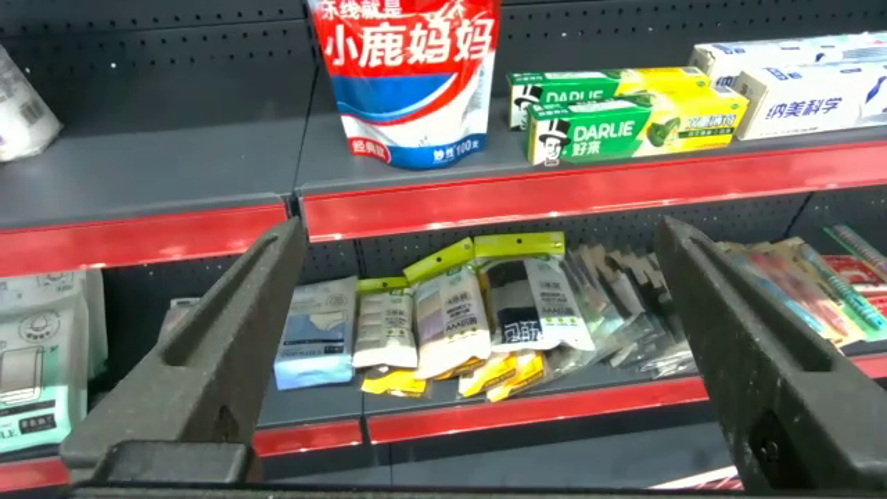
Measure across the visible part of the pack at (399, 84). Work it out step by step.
Physical span: about 13.0 cm
Endpoints: (331, 84), (491, 84)
Span in pixels = 491 - 331 = 160 px
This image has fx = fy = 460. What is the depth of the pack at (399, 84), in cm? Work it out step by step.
Distance from the camera = focal length * physical span / span in pixels = 460 * 13.0 / 160 = 37.4 cm
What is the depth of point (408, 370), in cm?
71.7
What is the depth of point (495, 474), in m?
1.03
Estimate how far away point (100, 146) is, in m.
0.46
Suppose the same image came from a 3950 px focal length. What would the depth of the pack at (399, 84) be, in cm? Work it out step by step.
Distance from the camera = focal length * physical span / span in pixels = 3950 * 13.0 / 160 = 320.9 cm
